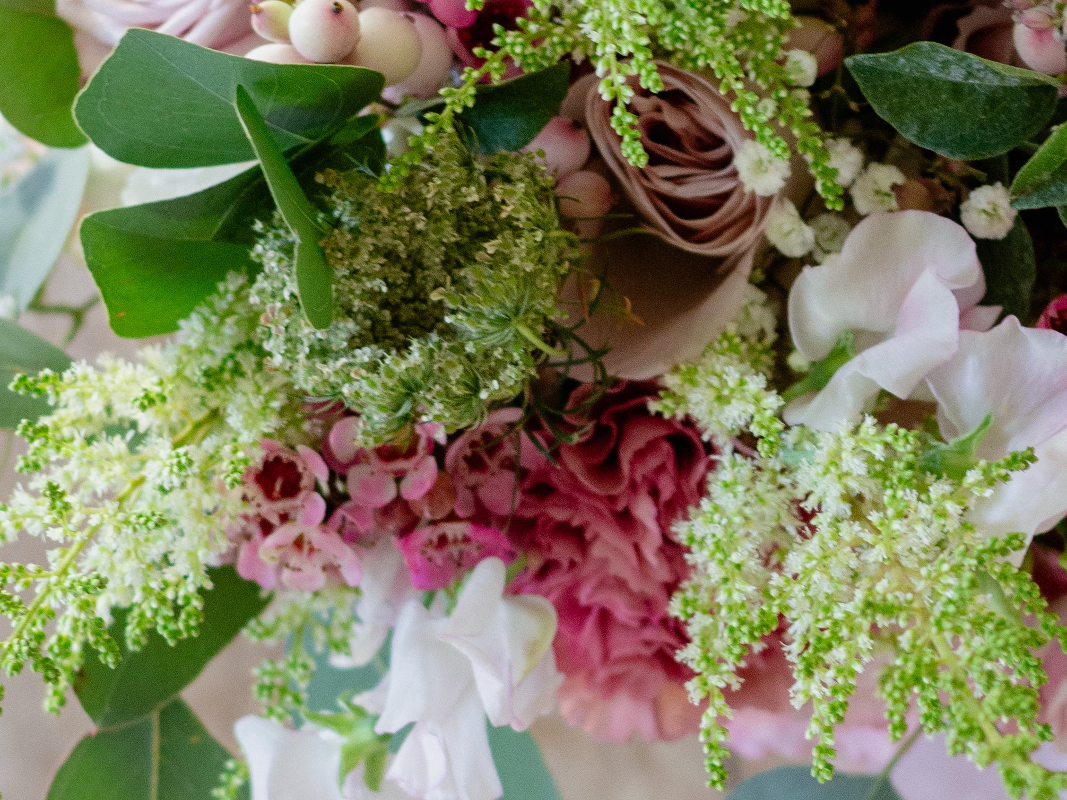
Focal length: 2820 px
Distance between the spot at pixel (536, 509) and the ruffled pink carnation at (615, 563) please roughly 17 millimeters
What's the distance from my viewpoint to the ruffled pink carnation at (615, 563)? roughly 488 millimeters
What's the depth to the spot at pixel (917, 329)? roughly 448 millimeters
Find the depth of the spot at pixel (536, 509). roughly 492 millimeters
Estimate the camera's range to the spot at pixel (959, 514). roughly 427 millimeters
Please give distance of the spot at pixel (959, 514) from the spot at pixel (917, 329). roughly 37 millimeters
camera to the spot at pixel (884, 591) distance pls roughly 426 millimeters
